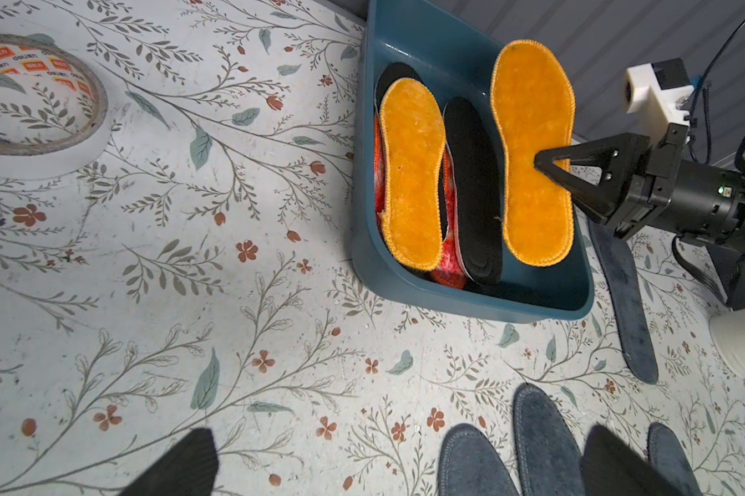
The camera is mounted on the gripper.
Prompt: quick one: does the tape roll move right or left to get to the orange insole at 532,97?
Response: right

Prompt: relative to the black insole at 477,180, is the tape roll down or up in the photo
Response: up

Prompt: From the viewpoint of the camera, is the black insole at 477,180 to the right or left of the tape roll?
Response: right

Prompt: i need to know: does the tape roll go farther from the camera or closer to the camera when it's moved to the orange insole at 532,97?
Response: farther

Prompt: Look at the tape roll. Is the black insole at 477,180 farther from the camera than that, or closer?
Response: farther

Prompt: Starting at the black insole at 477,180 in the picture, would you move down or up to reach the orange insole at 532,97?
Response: up

